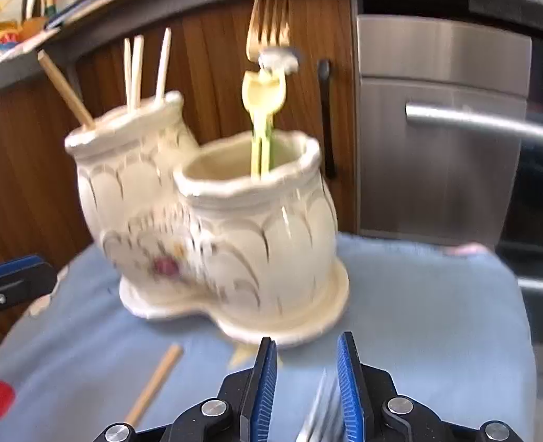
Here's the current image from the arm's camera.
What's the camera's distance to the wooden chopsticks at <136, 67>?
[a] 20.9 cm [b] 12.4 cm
a

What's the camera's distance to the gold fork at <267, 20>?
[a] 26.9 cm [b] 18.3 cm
b

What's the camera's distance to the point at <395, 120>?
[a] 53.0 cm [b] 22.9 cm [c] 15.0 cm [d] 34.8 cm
d

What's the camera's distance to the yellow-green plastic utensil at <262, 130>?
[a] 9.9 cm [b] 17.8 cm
b

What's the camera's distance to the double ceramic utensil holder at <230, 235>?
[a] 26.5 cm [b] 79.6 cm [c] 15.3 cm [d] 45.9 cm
c

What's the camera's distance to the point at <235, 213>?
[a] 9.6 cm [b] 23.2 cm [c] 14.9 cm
c

